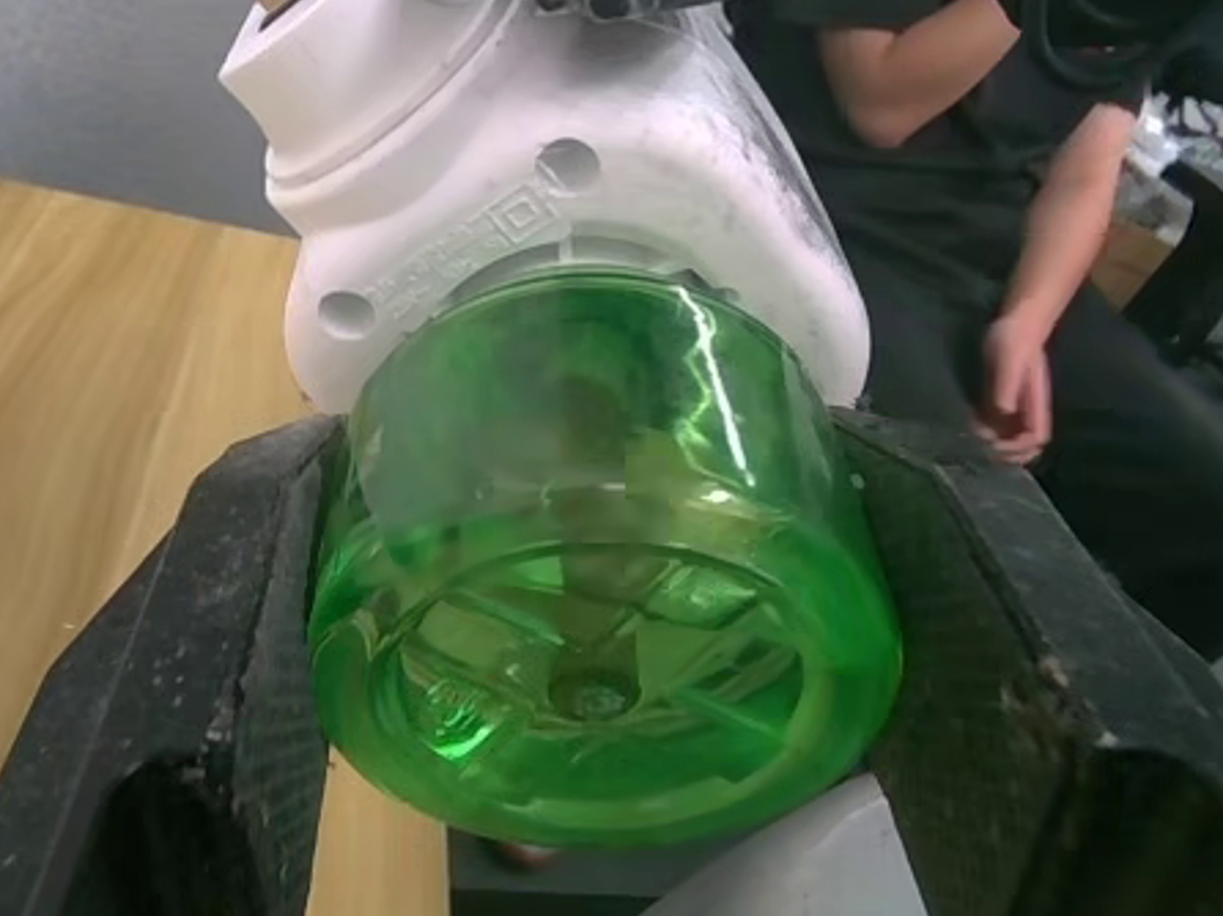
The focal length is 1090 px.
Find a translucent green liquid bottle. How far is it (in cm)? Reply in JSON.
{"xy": [607, 626], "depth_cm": 7.6}
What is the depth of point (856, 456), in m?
0.09
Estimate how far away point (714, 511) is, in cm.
7.0
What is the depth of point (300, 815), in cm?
7.2
